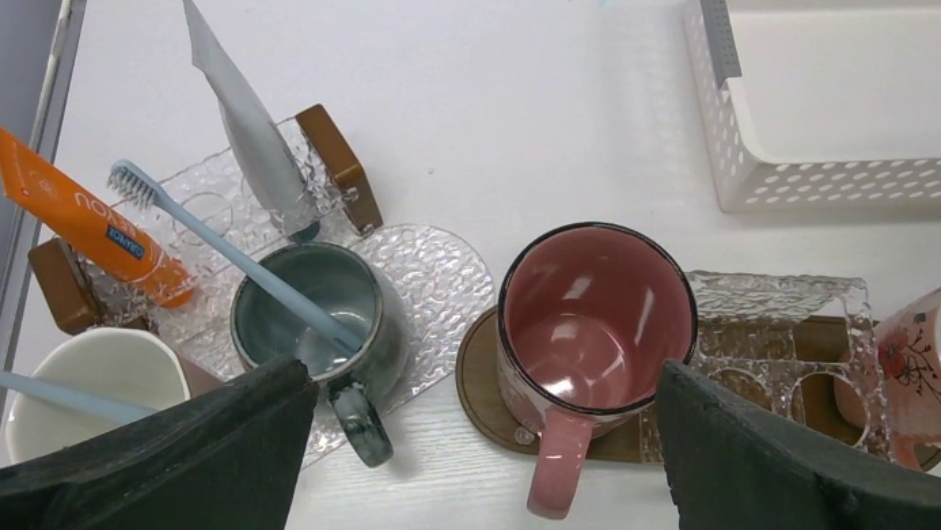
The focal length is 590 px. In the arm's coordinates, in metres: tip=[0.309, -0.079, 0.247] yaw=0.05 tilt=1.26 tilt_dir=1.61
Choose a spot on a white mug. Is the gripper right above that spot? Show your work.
White mug: at (121, 363)
Where the gripper would land: (492, 465)
Offset right in the picture ≈ -0.183 m
Offset up in the picture ≈ 0.037 m
Picture right, in the arm's axes = (cos(yaw), sin(yaw)) = (cos(0.05), sin(0.05)) = (0.999, 0.050)
Picture up, in the arm's axes = (-sin(yaw), cos(yaw)) = (-0.050, 0.999)
Move = offset right · picture right + offset up · picture up = -0.183 · (0.999, 0.050) + 0.037 · (-0.050, 0.999) = (-0.185, 0.028) m
Target = tip + move = (0.309, -0.079) + (-0.185, 0.028) = (0.124, -0.051) m
Distance to move = √((-0.185)² + 0.028²) = 0.187 m
Lined up (within 0.02 m)? 0.187 ≥ 0.02, so no
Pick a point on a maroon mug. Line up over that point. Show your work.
Maroon mug: at (598, 301)
Where the gripper would land: (492, 465)
Offset right in the picture ≈ 0.059 m
Offset up in the picture ≈ 0.082 m
Picture right, in the arm's axes = (cos(yaw), sin(yaw)) = (cos(0.05), sin(0.05)) = (0.999, 0.050)
Picture up, in the arm's axes = (-sin(yaw), cos(yaw)) = (-0.050, 0.999)
Move = offset right · picture right + offset up · picture up = 0.059 · (0.999, 0.050) + 0.082 · (-0.050, 0.999) = (0.055, 0.085) m
Target = tip + move = (0.309, -0.079) + (0.055, 0.085) = (0.364, 0.006) m
Distance to move = √(0.055² + 0.085²) = 0.101 m
Lined up already (within 0.02 m)? 0.101 ≥ 0.02, so no
